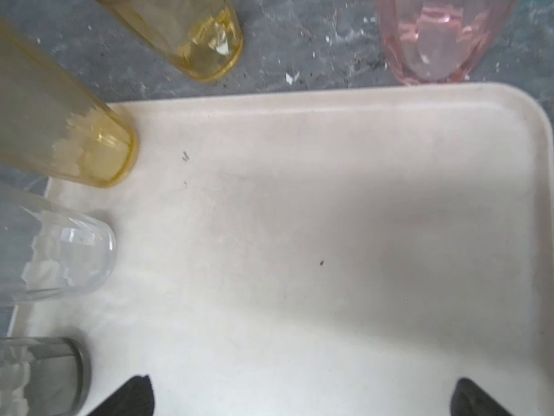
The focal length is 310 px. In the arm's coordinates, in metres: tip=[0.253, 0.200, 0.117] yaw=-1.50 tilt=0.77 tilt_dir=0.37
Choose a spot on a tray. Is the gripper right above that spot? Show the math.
Tray: at (336, 230)
Where the gripper would land: (344, 346)
Offset right in the image ≈ -0.002 m
Offset up in the image ≈ 0.068 m
Image right, in the arm's axes = (cos(yaw), sin(yaw)) = (cos(-1.50), sin(-1.50)) = (0.071, -0.997)
Image up, in the arm's axes = (-sin(yaw), cos(yaw)) = (0.997, 0.071)
Move = offset right * image right + offset up * image up = -0.002 * (0.071, -0.997) + 0.068 * (0.997, 0.071) = (0.068, 0.007) m
Goal = tip + move = (0.253, 0.200) + (0.068, 0.007) = (0.321, 0.207) m
Length of the move = sqrt(0.068^2 + 0.007^2) = 0.068 m
Lined up (within 0.02 m)? 0.068 >= 0.02, so no
